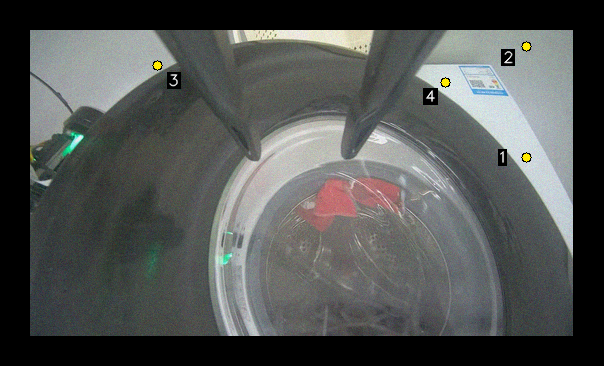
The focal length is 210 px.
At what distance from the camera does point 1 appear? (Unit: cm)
29.7 centimetres
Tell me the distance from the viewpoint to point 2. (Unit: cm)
41.7 centimetres
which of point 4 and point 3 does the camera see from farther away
point 3
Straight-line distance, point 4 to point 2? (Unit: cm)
21.9 centimetres
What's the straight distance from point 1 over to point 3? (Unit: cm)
86.0 centimetres
